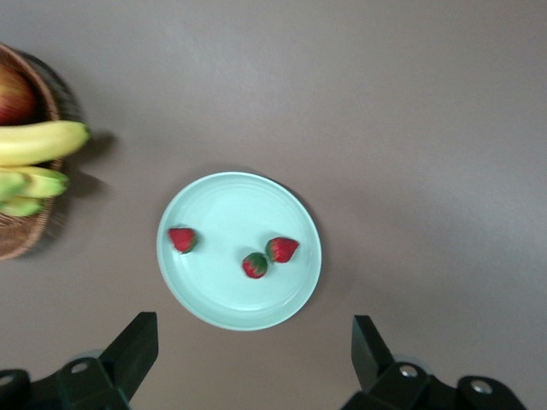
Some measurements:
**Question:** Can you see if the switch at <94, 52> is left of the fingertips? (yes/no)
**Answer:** No switch in view, so I can't say.

**Question:** Point to the mint-green plate, then give the depth in m.
**Answer:** <214, 302>, 0.429 meters

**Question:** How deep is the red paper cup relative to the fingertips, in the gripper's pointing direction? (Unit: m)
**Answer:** I can't spot any red paper cup.

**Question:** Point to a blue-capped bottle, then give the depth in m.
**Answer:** The camera can't see the blue-capped bottle from here.

